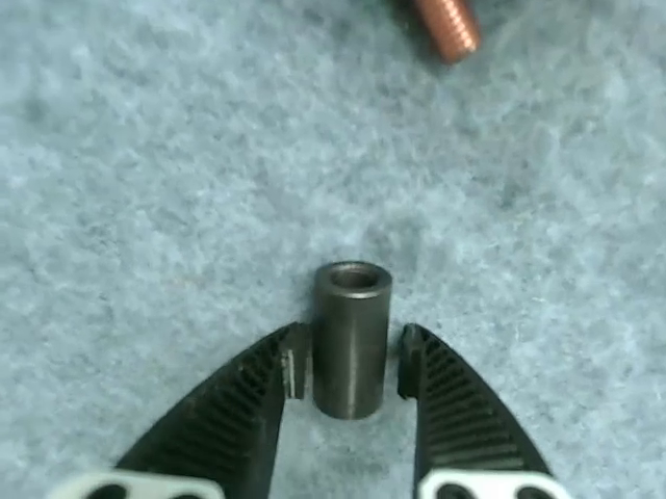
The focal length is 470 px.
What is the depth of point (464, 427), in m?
0.088
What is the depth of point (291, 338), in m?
0.107
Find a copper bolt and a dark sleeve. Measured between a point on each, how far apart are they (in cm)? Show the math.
Copper bolt: at (441, 26), depth: about 8.8 cm
Dark sleeve: at (351, 322), depth: about 10.1 cm
Offset in the image plane: about 6.0 cm
Depth offset = 10.1 - 8.8 = 1.3 cm
Straight-line distance = sqrt(offset in the image plane^2 + depth offset^2) = sqrt(6.0^2 + 1.3^2) = 6.1 cm
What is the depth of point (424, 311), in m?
0.117
